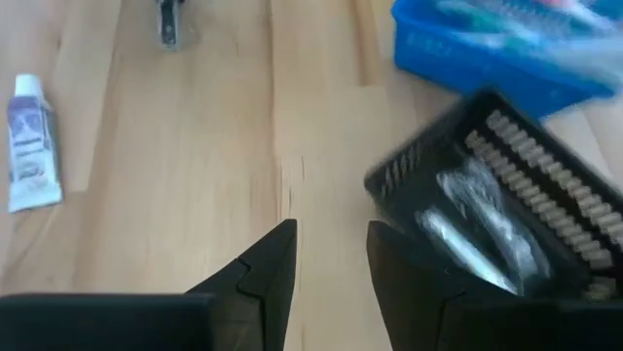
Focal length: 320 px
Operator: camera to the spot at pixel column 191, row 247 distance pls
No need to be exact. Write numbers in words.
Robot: Twenty-two centimetres
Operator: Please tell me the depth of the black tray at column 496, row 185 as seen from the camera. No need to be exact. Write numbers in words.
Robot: Twenty-three centimetres
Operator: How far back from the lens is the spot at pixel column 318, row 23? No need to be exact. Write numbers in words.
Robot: Twenty-eight centimetres
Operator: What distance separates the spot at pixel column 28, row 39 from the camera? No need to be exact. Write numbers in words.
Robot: Twenty-seven centimetres
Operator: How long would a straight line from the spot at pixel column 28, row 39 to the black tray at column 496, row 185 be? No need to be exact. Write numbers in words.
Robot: Forty centimetres
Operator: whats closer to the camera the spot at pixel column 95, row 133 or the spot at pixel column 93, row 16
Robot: The spot at pixel column 95, row 133
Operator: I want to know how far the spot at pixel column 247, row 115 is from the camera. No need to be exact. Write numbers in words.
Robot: Twenty-five centimetres
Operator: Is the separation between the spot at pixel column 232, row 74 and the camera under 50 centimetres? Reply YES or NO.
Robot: YES
